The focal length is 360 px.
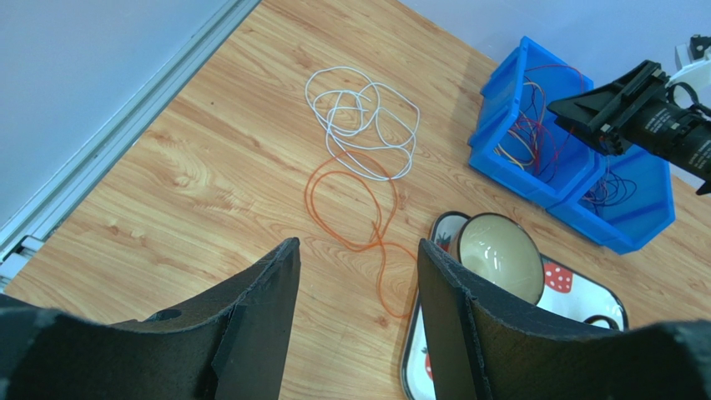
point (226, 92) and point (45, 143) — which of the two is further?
point (226, 92)

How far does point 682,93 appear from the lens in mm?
435

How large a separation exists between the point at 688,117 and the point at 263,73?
1.732ft

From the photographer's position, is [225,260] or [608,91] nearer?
[225,260]

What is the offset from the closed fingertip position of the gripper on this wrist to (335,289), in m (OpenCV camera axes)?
(-0.028, 0.083, 0.272)

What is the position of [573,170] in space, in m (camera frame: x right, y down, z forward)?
(0.322, -0.050, 0.541)

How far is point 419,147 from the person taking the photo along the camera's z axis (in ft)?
1.84

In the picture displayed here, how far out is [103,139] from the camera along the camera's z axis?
1.309ft

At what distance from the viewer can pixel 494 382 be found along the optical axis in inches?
2.50

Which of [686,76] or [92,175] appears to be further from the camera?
[686,76]

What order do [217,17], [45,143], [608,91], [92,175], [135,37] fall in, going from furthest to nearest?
[217,17] → [608,91] → [135,37] → [92,175] → [45,143]

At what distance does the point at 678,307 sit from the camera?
2.093 ft

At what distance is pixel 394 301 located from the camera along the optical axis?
44.3 cm

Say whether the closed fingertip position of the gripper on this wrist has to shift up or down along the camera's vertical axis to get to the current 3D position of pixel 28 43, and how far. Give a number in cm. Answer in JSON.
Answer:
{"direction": "up", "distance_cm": 15.1}

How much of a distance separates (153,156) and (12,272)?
0.17 metres

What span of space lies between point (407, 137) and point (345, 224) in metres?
0.19

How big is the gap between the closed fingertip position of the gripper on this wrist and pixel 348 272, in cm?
29.5

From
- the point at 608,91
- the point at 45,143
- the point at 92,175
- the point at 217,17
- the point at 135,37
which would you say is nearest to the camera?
the point at 45,143

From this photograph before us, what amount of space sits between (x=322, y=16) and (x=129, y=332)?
0.66 metres

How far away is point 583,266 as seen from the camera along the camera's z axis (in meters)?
0.59

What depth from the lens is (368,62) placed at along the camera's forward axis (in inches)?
23.60

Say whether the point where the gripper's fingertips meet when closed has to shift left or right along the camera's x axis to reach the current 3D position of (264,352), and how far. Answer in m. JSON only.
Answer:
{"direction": "left", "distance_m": 0.024}

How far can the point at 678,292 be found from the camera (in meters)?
0.65

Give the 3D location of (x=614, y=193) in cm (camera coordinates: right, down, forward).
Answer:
(46.8, -1.7, 65.9)

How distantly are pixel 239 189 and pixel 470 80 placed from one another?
48.6cm

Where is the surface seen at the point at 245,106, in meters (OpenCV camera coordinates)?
(-0.153, -0.129, 0.477)

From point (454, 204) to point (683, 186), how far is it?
663 millimetres
